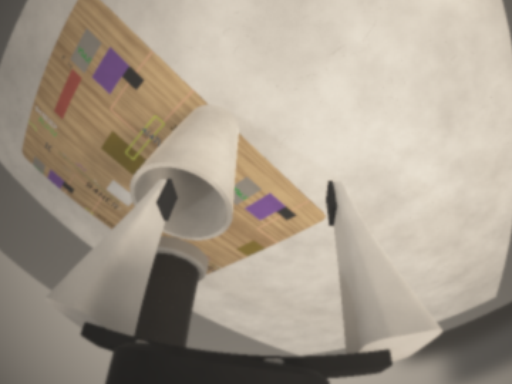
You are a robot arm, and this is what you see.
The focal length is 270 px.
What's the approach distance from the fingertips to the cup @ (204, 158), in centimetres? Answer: 1.8 centimetres.
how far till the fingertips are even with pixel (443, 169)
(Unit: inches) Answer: 3.8 inches.
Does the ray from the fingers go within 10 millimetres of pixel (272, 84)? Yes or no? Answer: No.
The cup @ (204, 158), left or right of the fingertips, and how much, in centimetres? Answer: 2.6 centimetres to the left.
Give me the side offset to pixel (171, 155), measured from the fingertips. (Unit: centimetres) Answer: 4.2 centimetres to the left.
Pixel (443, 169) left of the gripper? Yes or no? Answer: No.
